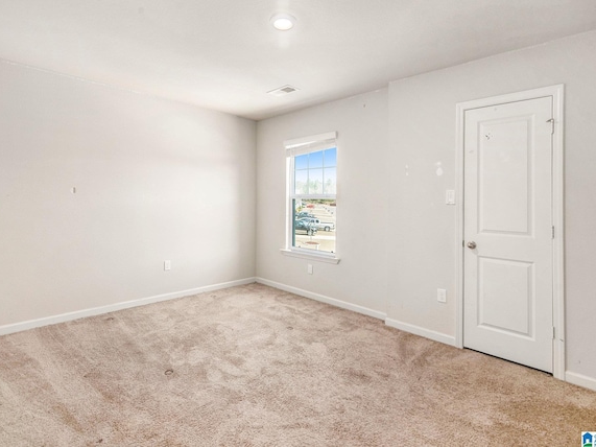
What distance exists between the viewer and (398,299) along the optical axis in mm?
3513

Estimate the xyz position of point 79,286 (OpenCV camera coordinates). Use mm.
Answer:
(-2343, 678, 3545)

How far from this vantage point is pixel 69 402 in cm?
208

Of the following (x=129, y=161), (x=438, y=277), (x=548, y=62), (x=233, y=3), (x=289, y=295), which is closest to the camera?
(x=233, y=3)

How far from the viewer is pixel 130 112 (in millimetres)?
3853

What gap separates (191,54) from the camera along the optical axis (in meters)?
2.86

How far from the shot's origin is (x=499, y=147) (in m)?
2.84

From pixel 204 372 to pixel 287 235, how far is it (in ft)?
8.69

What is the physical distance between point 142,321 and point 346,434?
2550 millimetres

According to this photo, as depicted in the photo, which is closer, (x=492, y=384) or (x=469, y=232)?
(x=492, y=384)

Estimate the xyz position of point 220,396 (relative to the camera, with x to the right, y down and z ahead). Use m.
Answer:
(-0.51, 1.13, 2.20)

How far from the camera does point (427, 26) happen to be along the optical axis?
2421 mm

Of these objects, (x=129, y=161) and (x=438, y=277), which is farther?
(x=129, y=161)

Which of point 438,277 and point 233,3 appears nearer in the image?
point 233,3

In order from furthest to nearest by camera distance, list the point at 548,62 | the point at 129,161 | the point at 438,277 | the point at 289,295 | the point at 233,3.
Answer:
the point at 289,295 > the point at 129,161 > the point at 438,277 > the point at 548,62 > the point at 233,3

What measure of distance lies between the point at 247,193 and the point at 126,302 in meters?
2.27

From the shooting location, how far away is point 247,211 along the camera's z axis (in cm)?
523

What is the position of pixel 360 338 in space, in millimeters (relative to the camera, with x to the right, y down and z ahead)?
(589, 1091, 3213)

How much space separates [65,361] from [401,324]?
3.01m

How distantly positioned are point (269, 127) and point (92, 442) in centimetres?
427

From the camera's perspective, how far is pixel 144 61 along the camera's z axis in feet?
9.84

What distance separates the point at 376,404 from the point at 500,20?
2683mm

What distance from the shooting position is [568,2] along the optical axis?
2137 mm
